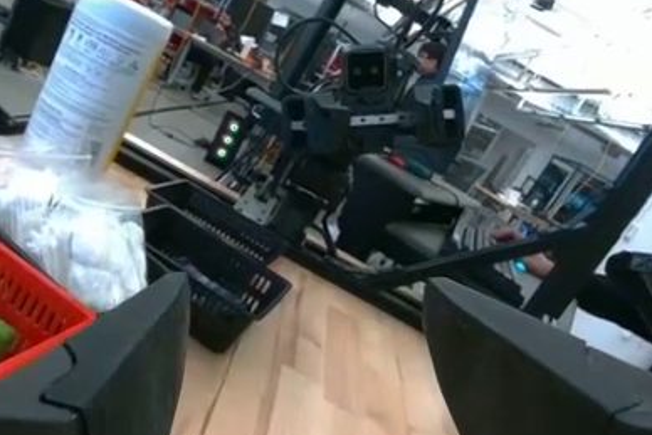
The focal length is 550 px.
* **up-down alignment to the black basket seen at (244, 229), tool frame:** Down 15.5 cm.
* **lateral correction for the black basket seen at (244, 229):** Left 2.6 cm.
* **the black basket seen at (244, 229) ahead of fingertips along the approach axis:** 40.6 cm.
